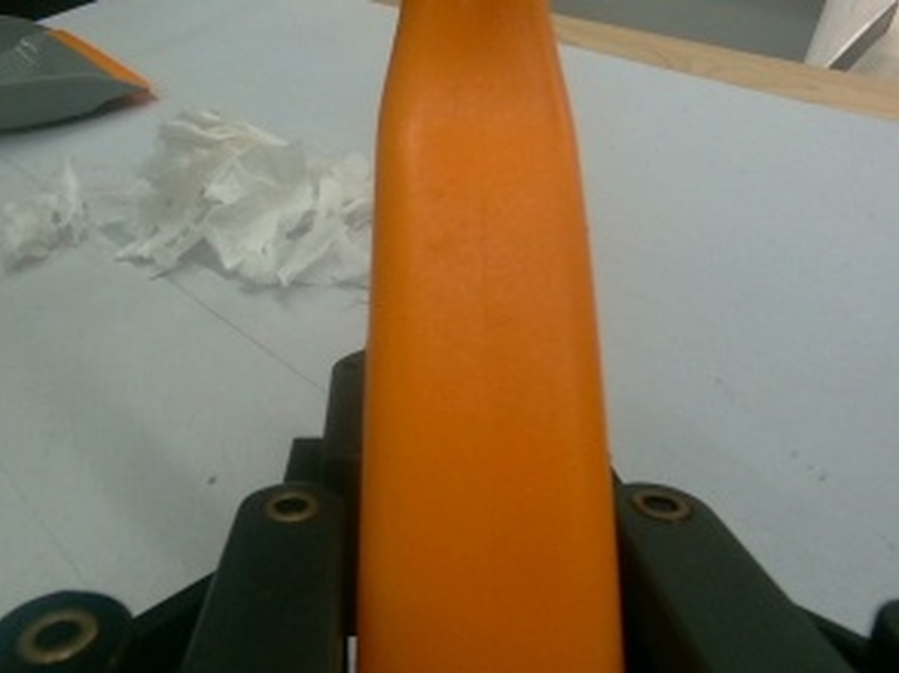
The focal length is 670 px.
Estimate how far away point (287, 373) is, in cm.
23.4
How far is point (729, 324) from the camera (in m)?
0.234
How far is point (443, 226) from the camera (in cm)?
7.6
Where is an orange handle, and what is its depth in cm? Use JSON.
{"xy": [489, 525], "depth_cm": 6.6}
